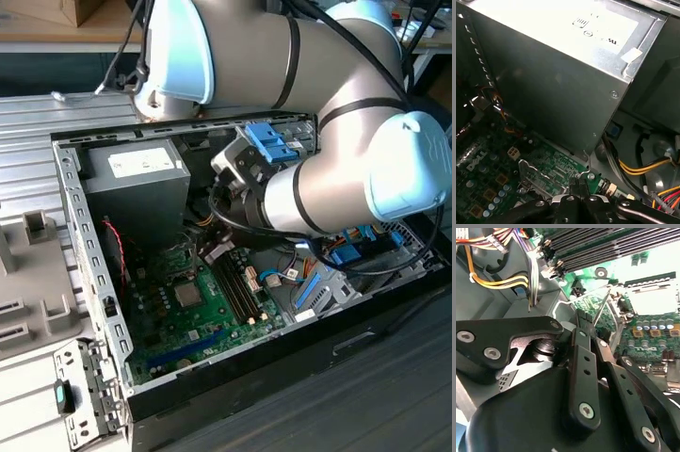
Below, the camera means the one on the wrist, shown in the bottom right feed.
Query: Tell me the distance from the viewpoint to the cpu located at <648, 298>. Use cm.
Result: ~16.5 centimetres.
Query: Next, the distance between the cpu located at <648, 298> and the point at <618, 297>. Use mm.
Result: ~28 millimetres.
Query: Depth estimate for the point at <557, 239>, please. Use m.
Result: ~0.150 metres.
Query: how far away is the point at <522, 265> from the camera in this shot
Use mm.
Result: ~208 millimetres.
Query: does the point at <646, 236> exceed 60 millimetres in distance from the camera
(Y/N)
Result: Y.
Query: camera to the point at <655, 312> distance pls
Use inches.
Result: ~6.9 inches.
